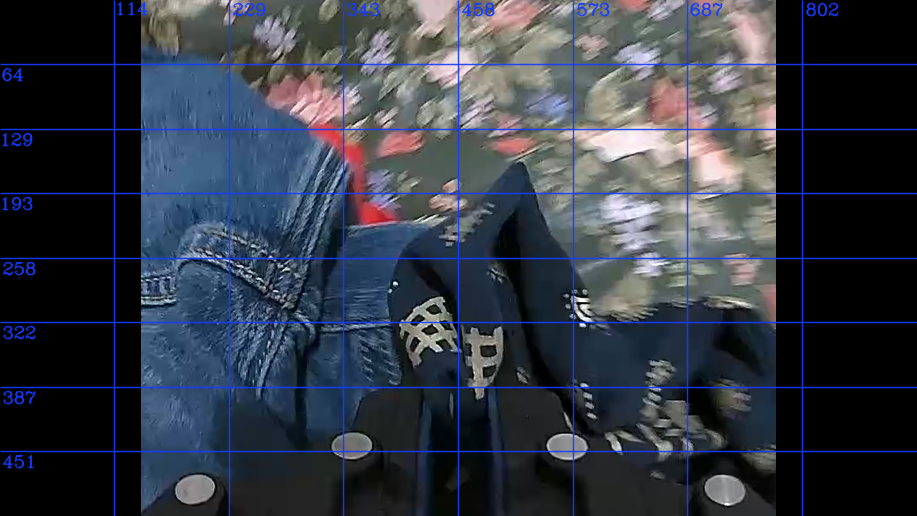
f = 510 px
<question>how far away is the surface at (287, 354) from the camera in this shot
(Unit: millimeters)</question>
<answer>117 mm.</answer>
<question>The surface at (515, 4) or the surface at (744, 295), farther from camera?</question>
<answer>The surface at (515, 4).</answer>
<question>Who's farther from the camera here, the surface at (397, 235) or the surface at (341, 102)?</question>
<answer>The surface at (341, 102).</answer>
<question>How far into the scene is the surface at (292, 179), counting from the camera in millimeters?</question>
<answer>134 mm.</answer>
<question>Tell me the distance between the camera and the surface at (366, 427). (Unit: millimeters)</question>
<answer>89 mm.</answer>
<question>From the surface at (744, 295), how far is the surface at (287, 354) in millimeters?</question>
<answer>192 mm.</answer>
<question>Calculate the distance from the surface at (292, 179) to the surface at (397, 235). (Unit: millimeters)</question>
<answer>36 mm.</answer>
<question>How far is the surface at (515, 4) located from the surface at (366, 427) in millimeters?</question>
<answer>327 mm.</answer>
